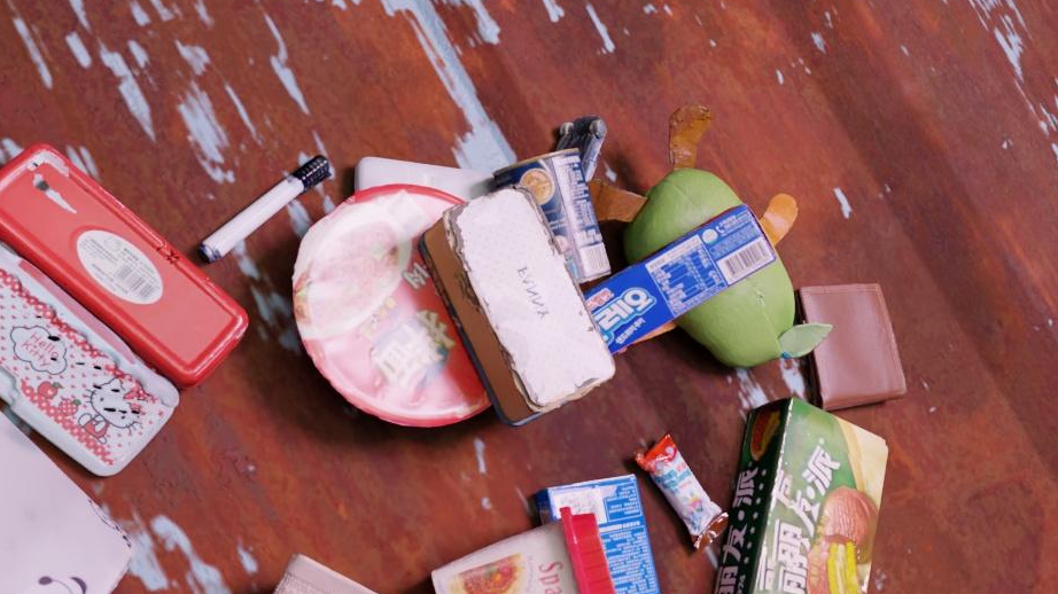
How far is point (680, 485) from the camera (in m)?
0.893
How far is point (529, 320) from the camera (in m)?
0.765
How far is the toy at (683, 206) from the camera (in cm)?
94.5
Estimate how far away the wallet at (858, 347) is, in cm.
103.0
